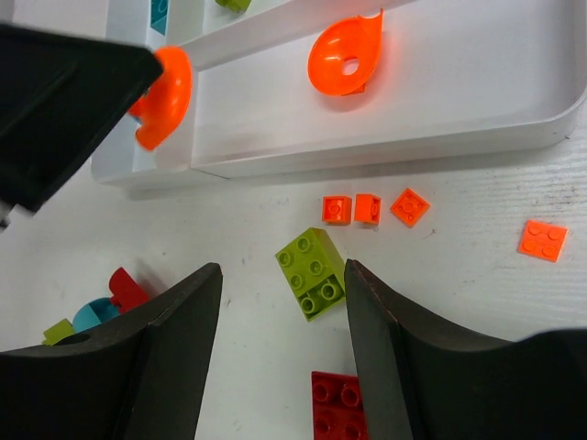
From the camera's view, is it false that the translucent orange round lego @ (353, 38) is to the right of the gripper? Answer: No
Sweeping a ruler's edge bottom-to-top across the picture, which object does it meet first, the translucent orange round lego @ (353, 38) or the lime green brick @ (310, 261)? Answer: The lime green brick
